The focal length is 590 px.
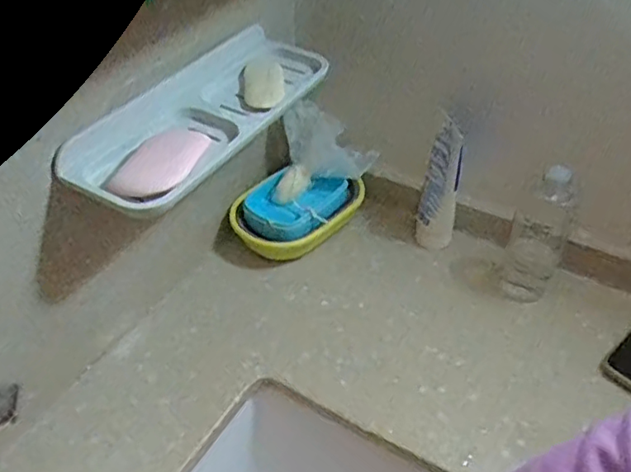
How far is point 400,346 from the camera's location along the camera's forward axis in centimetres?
54.9

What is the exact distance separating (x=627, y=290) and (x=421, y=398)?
0.816 feet

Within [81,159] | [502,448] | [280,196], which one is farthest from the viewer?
[280,196]

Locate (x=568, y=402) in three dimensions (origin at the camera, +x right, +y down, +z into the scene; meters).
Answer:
(0.214, 0.141, 0.499)

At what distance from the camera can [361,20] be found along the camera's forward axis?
23.94 inches

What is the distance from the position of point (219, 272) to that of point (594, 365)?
0.38 meters

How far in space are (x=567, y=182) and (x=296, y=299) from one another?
272 mm

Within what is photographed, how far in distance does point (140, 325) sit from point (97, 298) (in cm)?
7.5

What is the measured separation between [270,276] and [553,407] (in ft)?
0.97

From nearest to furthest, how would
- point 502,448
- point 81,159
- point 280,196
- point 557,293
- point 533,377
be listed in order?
1. point 81,159
2. point 502,448
3. point 533,377
4. point 557,293
5. point 280,196

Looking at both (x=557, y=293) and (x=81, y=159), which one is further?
(x=557, y=293)

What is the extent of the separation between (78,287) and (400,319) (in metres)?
0.29

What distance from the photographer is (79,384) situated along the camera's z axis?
0.52 metres

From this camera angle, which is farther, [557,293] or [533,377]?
[557,293]

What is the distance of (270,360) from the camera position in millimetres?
533

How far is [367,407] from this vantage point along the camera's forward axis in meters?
0.50

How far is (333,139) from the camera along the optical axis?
2.198ft

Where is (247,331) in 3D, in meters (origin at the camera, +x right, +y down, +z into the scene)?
(-0.065, 0.090, 0.559)

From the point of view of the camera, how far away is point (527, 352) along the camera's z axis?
0.54 m

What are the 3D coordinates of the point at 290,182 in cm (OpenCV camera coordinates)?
(-2.7, -5.8, 63.8)

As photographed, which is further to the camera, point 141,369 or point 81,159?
point 141,369

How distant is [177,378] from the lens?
1.712 ft

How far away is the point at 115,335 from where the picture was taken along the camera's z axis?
1.823ft
